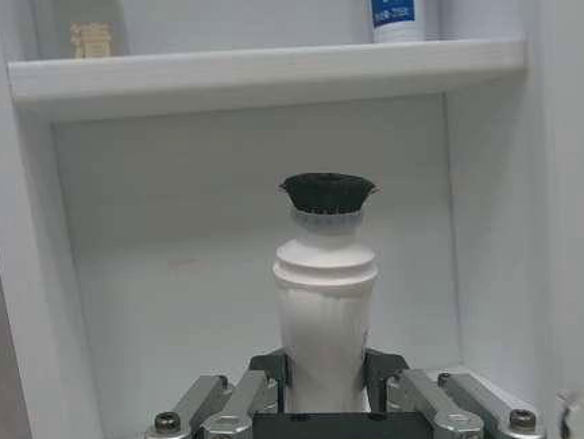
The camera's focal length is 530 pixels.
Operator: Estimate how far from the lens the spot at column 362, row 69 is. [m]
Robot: Somewhere near 0.269 m.
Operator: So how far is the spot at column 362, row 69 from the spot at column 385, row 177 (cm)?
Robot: I get 11.3 cm.
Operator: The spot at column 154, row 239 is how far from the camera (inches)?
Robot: Looks like 13.1 in.
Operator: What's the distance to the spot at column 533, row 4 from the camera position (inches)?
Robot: Somewhere near 11.1 in.
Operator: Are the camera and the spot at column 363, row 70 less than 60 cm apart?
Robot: Yes
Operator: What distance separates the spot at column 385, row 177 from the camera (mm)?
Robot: 368 mm or so.
